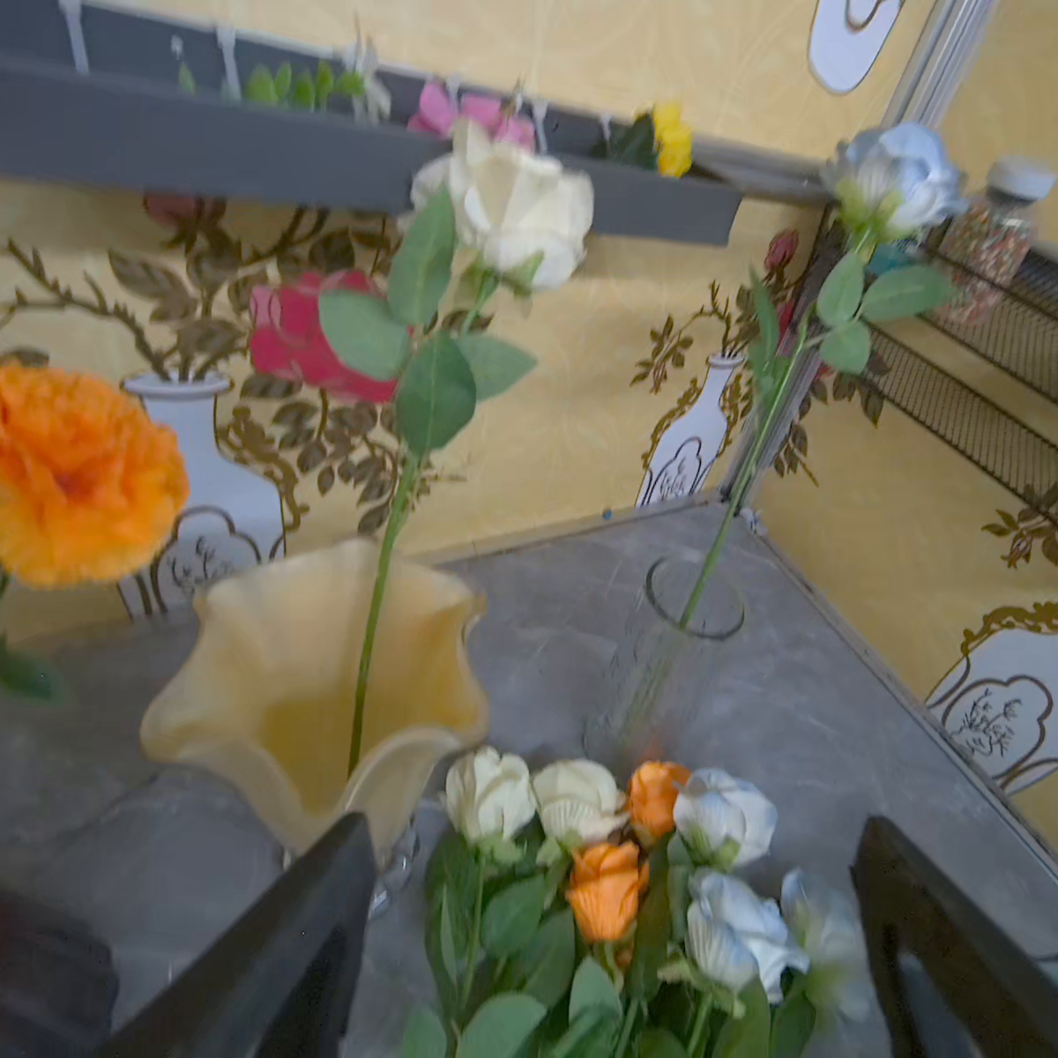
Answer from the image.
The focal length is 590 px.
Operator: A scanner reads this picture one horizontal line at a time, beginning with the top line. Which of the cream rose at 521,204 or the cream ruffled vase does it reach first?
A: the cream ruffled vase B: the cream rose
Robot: B: the cream rose
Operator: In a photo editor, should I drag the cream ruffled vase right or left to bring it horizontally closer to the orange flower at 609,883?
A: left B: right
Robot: B: right
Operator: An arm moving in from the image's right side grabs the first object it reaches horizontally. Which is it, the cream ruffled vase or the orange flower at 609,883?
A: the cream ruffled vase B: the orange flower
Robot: B: the orange flower
